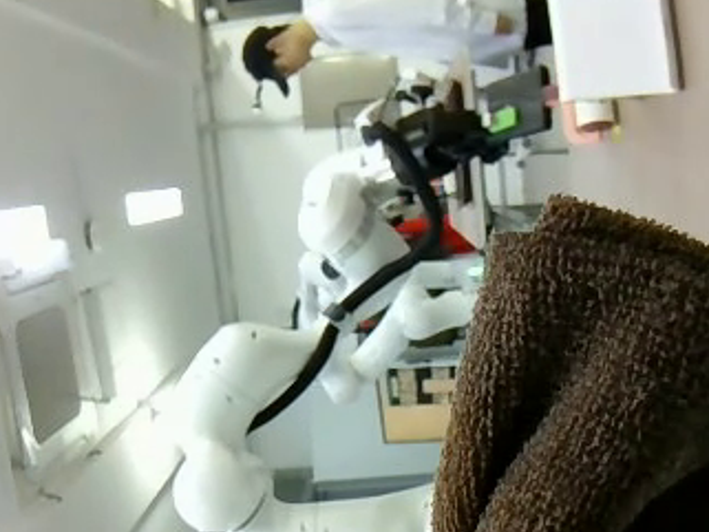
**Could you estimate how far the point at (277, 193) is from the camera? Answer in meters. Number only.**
6.08

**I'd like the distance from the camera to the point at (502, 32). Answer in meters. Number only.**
2.37

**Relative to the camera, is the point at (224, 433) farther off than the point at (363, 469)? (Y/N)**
N

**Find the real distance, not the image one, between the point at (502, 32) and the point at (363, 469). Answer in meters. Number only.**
4.27

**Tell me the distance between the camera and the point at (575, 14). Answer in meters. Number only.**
0.68

